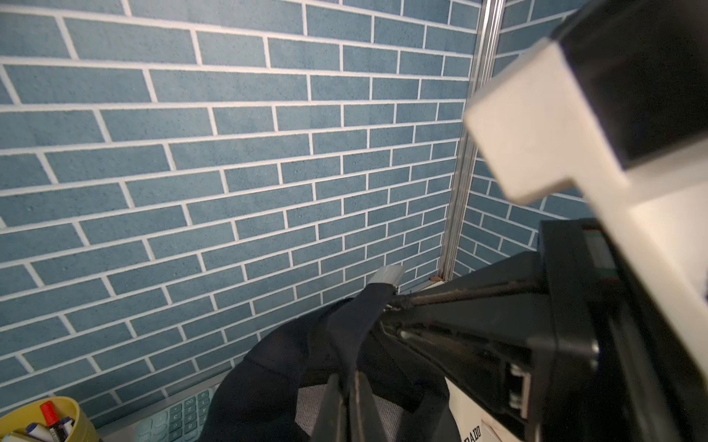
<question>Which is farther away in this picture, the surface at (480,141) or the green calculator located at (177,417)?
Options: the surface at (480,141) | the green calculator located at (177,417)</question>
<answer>the green calculator located at (177,417)</answer>
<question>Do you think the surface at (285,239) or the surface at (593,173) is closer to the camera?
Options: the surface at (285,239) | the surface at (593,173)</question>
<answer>the surface at (593,173)</answer>
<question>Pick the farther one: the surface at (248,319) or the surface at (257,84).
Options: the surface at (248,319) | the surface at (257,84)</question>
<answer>the surface at (248,319)</answer>
